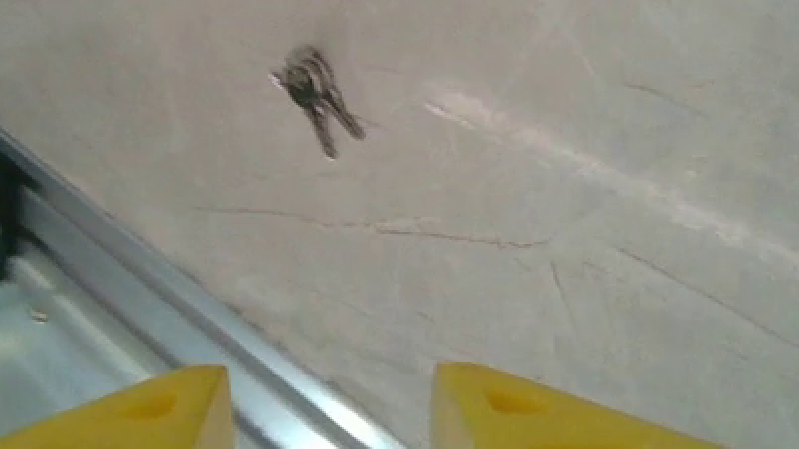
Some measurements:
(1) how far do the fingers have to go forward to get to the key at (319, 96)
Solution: Still 5.6 in.
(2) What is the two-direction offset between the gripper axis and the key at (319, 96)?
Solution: Shift 0.1 in to the left and 1.1 in down.
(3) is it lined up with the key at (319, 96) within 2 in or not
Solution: yes
